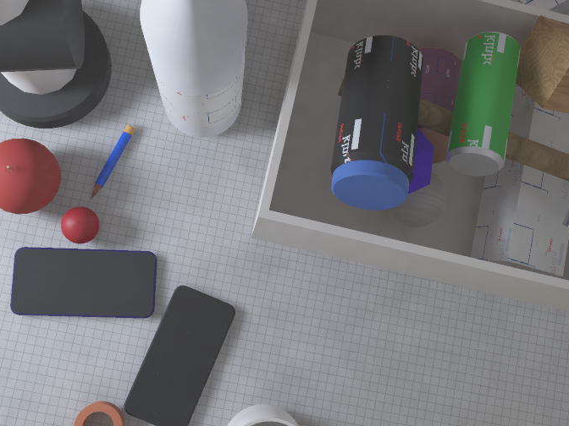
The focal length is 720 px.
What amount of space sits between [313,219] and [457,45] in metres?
0.249

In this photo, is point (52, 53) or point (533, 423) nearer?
point (52, 53)

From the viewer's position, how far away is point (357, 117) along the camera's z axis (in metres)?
0.621

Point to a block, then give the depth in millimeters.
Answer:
(566,68), 652 millimeters

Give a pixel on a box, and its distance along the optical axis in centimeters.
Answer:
(530, 195), 74.7 centimeters

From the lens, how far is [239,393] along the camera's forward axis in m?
0.774

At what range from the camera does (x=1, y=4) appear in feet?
1.946

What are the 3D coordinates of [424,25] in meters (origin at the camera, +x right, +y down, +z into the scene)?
(0.149, -0.199, 0.757)

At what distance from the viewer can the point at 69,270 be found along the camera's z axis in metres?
0.770

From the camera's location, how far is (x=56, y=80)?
0.748 metres

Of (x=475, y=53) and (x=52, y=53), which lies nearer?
(x=52, y=53)

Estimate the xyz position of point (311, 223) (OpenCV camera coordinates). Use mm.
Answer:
(24, 9, 635)

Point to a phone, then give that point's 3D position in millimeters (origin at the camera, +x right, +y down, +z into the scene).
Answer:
(179, 358), at (-112, 156, 766)

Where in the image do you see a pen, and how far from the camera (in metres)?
(113,159), 0.790 metres

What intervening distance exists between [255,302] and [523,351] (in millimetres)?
309

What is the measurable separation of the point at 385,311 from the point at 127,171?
0.328 meters

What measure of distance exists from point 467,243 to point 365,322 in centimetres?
14.9

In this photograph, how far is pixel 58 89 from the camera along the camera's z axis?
0.769 m

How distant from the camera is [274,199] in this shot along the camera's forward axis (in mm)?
805

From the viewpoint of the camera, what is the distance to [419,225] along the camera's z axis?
773mm
